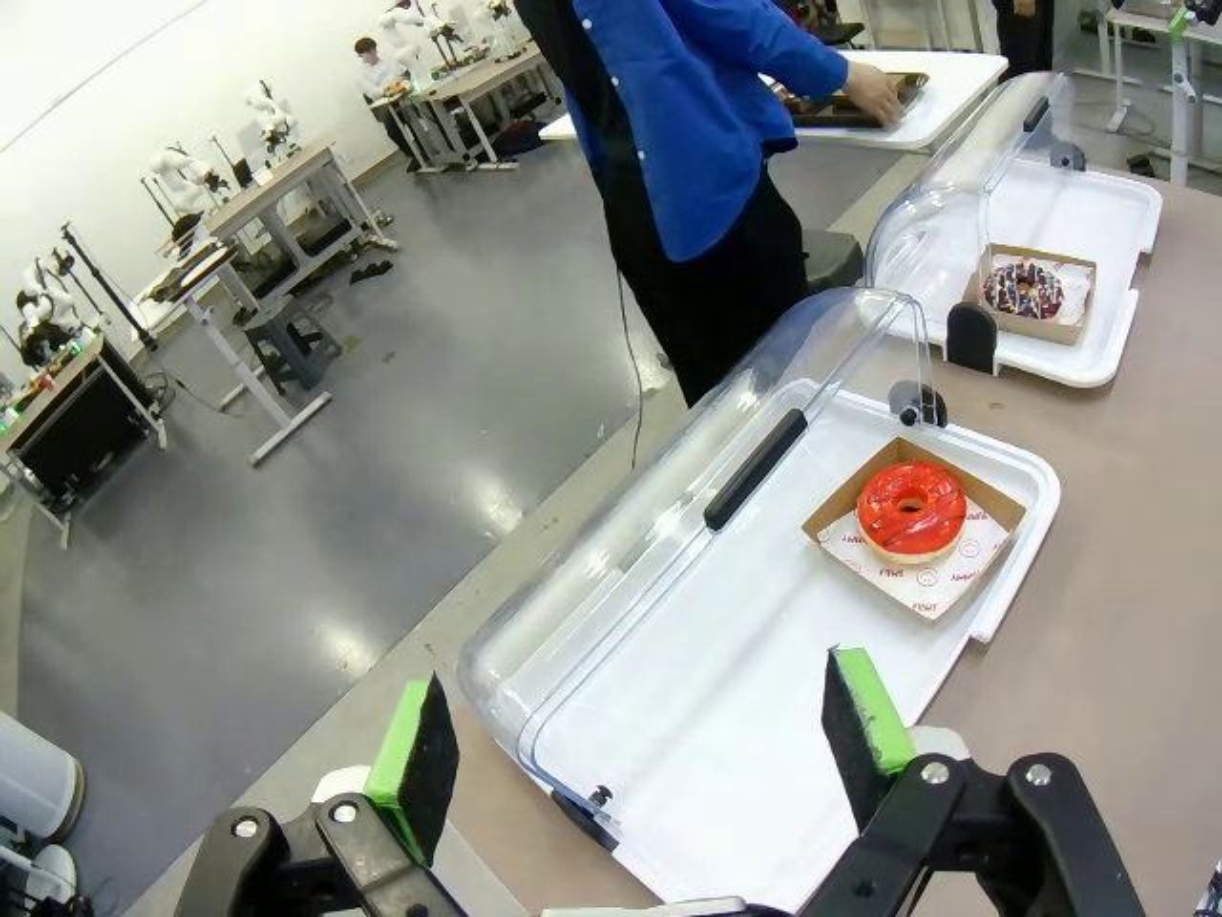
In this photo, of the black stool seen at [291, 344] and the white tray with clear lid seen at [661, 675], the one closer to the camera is the white tray with clear lid.
